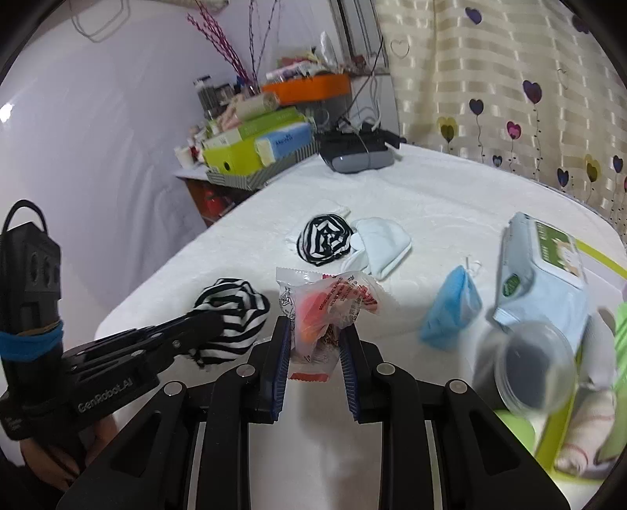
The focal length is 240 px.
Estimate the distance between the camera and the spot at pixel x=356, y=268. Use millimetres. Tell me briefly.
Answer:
Depth: 237 millimeters.
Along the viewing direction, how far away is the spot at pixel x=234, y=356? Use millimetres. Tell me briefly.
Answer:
Approximately 156 millimeters.
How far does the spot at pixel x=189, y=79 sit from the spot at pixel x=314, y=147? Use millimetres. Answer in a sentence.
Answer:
It comes to 784 millimeters.
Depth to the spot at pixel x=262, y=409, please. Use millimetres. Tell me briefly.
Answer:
About 64 millimeters from the camera.
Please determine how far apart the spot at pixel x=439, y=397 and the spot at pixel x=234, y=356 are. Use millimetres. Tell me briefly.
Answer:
approx 137 millimeters
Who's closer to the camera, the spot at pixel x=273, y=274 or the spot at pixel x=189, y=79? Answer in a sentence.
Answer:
Pretty sure it's the spot at pixel x=273, y=274.
